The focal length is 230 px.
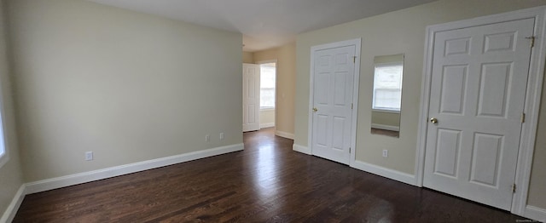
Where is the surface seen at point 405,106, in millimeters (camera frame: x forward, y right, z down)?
(3221, 1860, -66)

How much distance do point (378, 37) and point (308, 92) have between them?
1.58m

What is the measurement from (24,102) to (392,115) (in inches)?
186

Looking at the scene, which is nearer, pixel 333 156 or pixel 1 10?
pixel 1 10

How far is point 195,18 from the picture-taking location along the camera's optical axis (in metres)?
3.64

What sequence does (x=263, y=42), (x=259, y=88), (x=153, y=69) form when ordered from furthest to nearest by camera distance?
(x=259, y=88), (x=263, y=42), (x=153, y=69)

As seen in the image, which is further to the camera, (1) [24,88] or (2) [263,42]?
(2) [263,42]

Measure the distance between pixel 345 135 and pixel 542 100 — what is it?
2256 millimetres

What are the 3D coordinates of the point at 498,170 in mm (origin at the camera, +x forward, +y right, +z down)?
(2545, 2500, 657)

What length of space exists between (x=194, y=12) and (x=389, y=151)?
352 centimetres

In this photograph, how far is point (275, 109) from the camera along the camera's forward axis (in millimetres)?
6359

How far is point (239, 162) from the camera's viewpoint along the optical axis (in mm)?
4012

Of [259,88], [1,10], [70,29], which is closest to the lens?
[1,10]

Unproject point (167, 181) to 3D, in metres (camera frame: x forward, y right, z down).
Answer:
(3.18, -1.46, 0.97)

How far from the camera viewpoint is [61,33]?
284 cm

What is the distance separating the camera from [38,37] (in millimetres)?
2715

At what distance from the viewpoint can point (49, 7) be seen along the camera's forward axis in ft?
9.05

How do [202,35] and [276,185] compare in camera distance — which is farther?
[202,35]

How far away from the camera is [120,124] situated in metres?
3.35

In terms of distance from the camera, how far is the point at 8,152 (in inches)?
93.0

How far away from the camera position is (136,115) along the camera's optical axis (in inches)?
137

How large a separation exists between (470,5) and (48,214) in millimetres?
5057

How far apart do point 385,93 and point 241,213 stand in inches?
103
